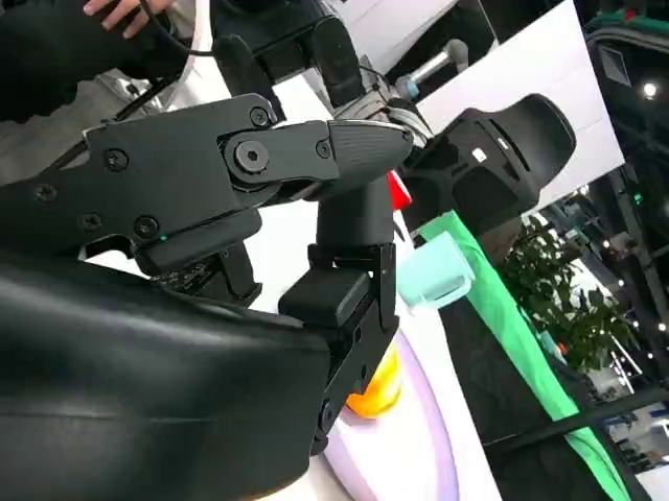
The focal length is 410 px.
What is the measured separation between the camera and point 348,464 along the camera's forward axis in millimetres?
208
